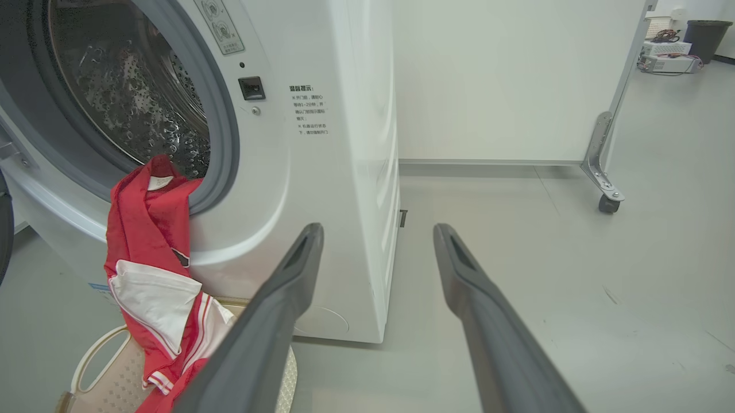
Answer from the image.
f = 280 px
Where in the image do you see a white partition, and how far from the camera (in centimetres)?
[505, 81], 76 cm
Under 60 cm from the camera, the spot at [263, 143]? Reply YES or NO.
YES
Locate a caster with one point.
[606, 203]
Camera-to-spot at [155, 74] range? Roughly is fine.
61 cm
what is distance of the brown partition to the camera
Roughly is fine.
not in frame
